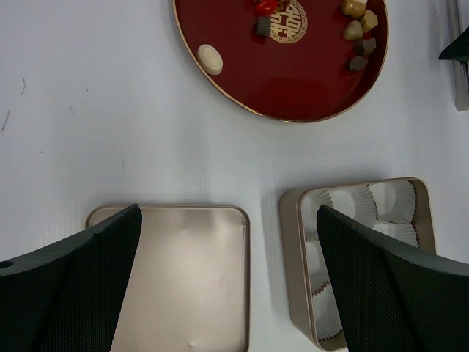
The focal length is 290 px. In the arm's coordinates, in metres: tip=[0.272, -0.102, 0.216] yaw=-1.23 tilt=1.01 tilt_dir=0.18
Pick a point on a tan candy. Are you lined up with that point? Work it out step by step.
Tan candy: at (368, 21)
Spot straight below the gripper: (189, 211)
Gap right in the image ≈ 0.245 m
Gap up in the image ≈ 0.265 m
Image right, in the arm's axes = (cos(yaw), sin(yaw)) = (cos(-1.23), sin(-1.23)) = (0.334, -0.942)
Image up, in the arm's axes = (-sin(yaw), cos(yaw)) = (0.942, 0.334)
Move = gap right × image right + gap up × image up = 0.245 × (0.334, -0.942) + 0.265 × (0.942, 0.334) = (0.331, -0.142) m
Target = tip + move = (0.272, -0.102) + (0.331, -0.142) = (0.603, -0.244) m
Length of the move = √(0.331² + (-0.142)²) = 0.360 m
Lined up (within 0.02 m)? 0.360 ≥ 0.02, so no
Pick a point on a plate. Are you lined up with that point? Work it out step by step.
Plate: at (289, 76)
Spot straight below the gripper: (189, 211)
Gap right in the image ≈ 0.128 m
Gap up in the image ≈ 0.178 m
Image right, in the arm's axes = (cos(yaw), sin(yaw)) = (cos(-1.23), sin(-1.23)) = (0.334, -0.942)
Image up, in the arm's axes = (-sin(yaw), cos(yaw)) = (0.942, 0.334)
Move = gap right × image right + gap up × image up = 0.128 × (0.334, -0.942) + 0.178 × (0.942, 0.334) = (0.210, -0.061) m
Target = tip + move = (0.272, -0.102) + (0.210, -0.061) = (0.482, -0.163) m
Length of the move = √(0.210² + (-0.061)²) = 0.219 m
Lined up (within 0.02 m)? 0.219 ≥ 0.02, so no
